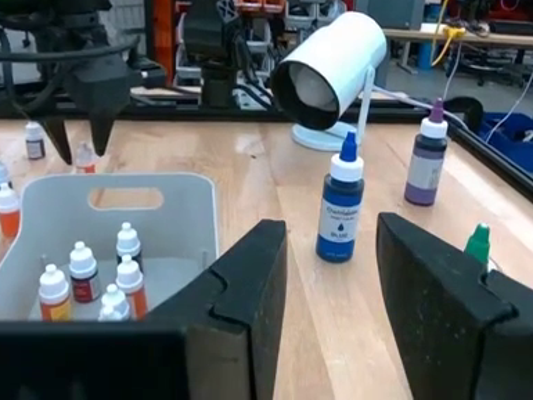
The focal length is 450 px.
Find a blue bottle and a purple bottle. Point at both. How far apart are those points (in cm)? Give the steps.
Blue bottle: at (344, 183), depth ≈ 35.5 cm
Purple bottle: at (427, 164), depth ≈ 46.1 cm
Gap in the image plane ≈ 9.9 cm
Depth gap = 46.1 − 35.5 = 10.6 cm
Straight-line distance = √(gap in the image plane² + depth gap²) = √(9.9² + 10.6²) = 14.5 cm
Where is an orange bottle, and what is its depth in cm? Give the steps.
Pixel: (7, 205)
Edge pixels: (8, 184), (8, 238)
Size in pixels = 238 − 184 = 54 px
Physical size ≈ 4.6 cm
Depth = focal length × physical size ÷ size in pixels = 450 × 4.6 ÷ 54 = 38.3 cm
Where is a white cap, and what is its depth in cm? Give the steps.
Pixel: (54, 283)
Edge pixels: (53, 265), (53, 303)
Size in pixels = 303 − 265 = 38 px
Physical size ≈ 2.5 cm
Depth = focal length × physical size ÷ size in pixels = 450 × 2.5 ÷ 38 = 29.6 cm
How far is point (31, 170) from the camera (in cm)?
48.6
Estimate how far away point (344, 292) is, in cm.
35.0
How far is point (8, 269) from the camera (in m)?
0.282
